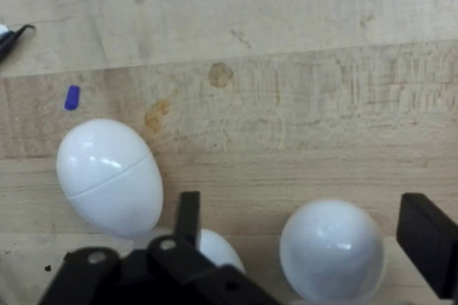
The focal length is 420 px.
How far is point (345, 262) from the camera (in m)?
0.162
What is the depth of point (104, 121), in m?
0.202
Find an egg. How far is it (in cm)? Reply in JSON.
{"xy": [332, 245], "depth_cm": 16.2}
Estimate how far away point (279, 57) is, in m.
0.199
